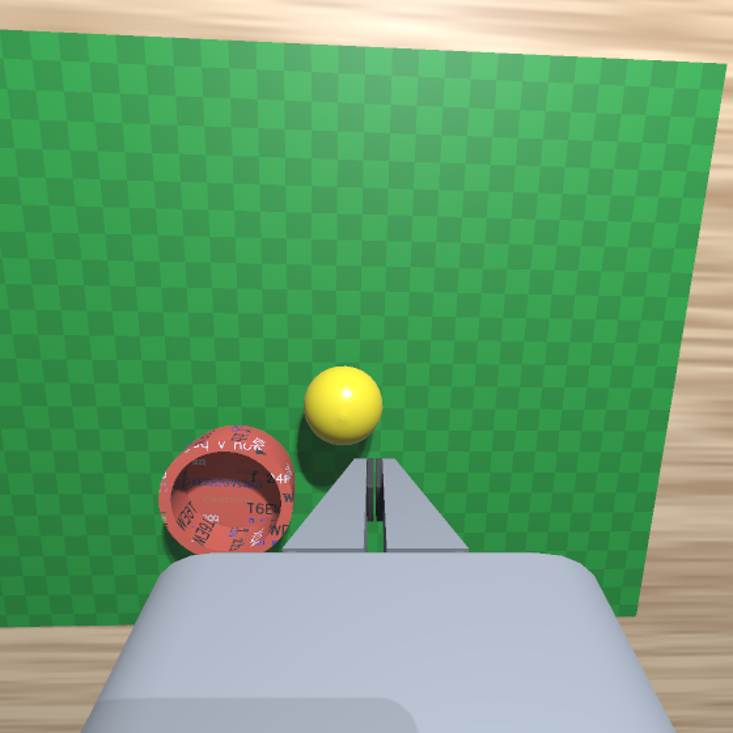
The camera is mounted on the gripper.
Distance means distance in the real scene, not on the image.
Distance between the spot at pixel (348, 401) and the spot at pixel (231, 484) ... 3 in
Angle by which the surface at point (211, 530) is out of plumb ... 4 deg
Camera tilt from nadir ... 12 deg
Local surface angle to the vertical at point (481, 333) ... 90 deg
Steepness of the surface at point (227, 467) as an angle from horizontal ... 0 deg
